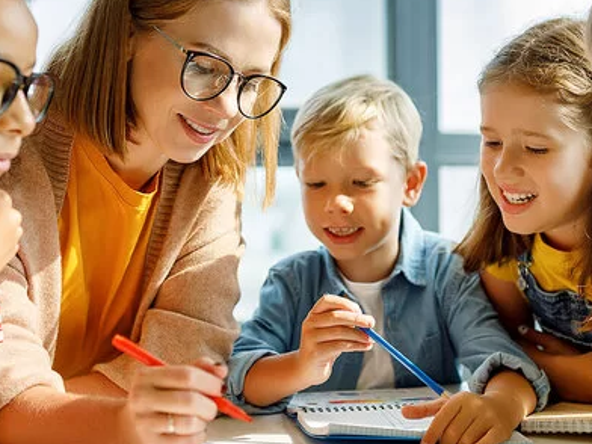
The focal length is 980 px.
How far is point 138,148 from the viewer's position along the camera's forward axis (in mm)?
1295

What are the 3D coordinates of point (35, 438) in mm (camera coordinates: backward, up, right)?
(-1001, -218, -263)

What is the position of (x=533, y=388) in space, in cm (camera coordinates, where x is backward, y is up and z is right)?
(-123, -21, 30)

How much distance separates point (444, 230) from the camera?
2581mm

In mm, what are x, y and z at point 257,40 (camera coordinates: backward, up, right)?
(-1217, 227, -48)

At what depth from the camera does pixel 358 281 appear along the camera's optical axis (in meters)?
1.60

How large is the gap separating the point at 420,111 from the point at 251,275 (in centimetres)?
60

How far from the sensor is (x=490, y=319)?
1.44 m

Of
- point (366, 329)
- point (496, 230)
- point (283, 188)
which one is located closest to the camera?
point (366, 329)

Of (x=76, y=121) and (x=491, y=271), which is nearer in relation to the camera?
(x=76, y=121)

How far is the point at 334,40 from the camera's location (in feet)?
8.40

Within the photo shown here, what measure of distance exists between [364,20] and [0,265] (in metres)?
1.83

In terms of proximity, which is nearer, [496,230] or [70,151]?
[70,151]

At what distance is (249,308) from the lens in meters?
2.37

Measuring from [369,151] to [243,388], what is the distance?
18.1 inches

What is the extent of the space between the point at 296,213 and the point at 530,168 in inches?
48.4

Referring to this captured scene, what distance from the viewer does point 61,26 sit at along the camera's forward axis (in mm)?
2429

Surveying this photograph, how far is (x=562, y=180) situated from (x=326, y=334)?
42cm

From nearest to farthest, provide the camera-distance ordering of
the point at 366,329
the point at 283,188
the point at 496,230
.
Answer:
the point at 366,329, the point at 496,230, the point at 283,188

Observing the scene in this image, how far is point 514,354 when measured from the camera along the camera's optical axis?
1.33m

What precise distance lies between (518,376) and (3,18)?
0.75m

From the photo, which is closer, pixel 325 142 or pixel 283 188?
pixel 325 142

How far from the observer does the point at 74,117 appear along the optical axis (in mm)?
1224
